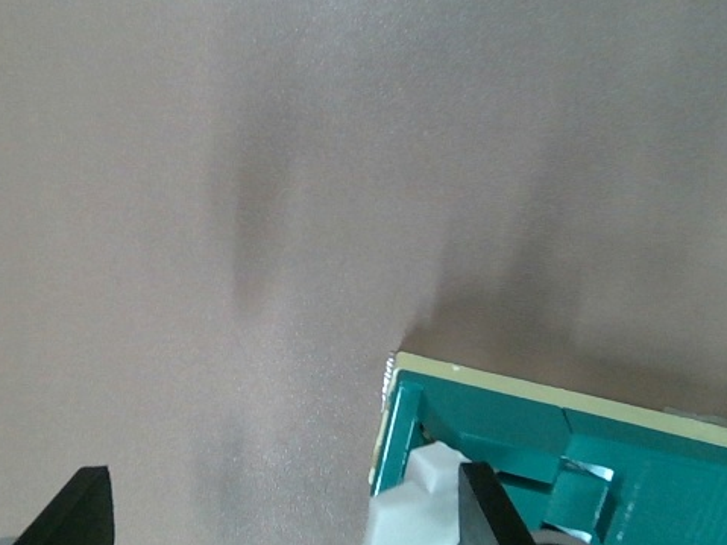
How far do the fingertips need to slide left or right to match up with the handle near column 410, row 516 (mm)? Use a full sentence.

The sideways correction needed to align the end effector with the handle near column 410, row 516 is 33 mm right.

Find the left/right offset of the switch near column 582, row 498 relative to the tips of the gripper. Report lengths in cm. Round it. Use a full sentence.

Compared with the fingertips, the switch near column 582, row 498 sits off to the side by 8 cm right.

